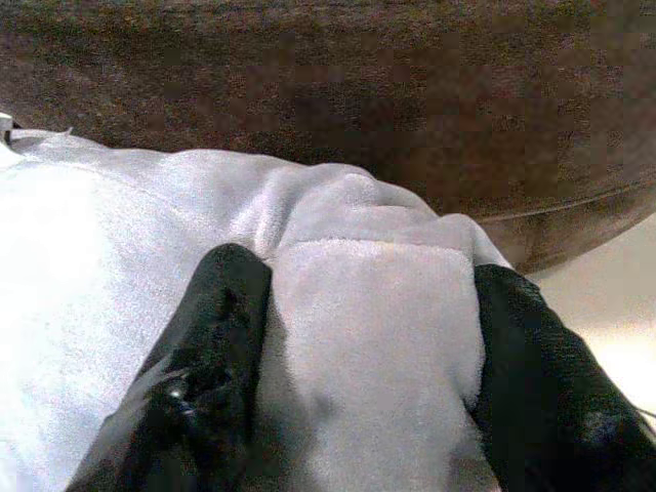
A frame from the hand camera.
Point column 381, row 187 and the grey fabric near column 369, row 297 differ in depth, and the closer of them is the grey fabric near column 369, row 297.
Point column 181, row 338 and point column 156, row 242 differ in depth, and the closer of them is point column 181, row 338.
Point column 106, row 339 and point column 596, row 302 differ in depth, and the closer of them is point column 106, row 339.
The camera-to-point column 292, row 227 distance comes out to 10.3 cm.
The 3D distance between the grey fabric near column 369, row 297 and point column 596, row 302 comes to 39.9 cm.
